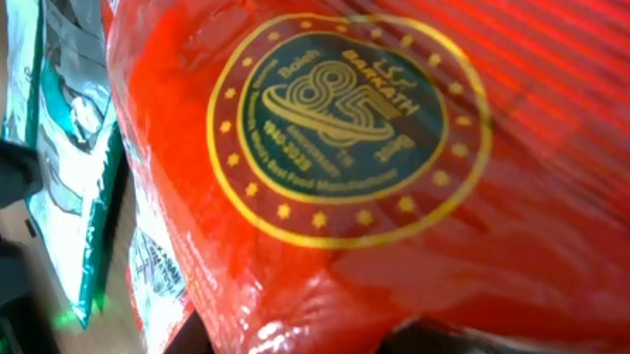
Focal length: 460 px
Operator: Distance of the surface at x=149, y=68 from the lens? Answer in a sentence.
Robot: In camera coordinates, the surface at x=149, y=68 has a depth of 8.9 centimeters.
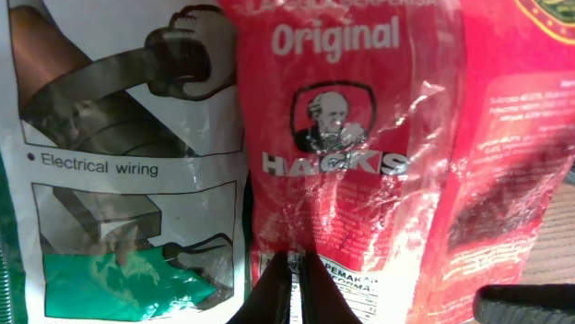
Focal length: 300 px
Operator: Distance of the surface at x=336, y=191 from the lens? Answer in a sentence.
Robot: In camera coordinates, the surface at x=336, y=191 has a depth of 7.2 centimeters.
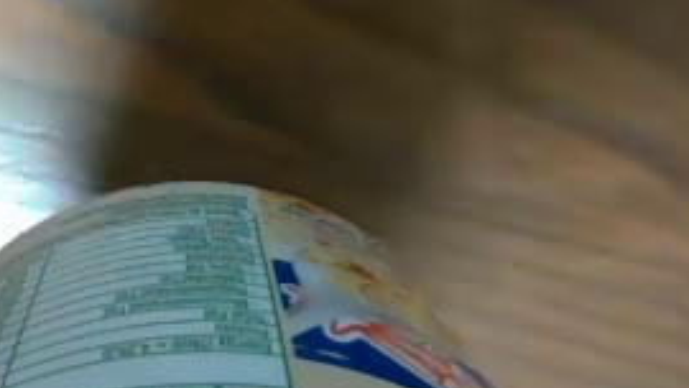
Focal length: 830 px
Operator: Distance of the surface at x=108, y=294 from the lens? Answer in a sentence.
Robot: In camera coordinates, the surface at x=108, y=294 has a depth of 7.3 centimeters.
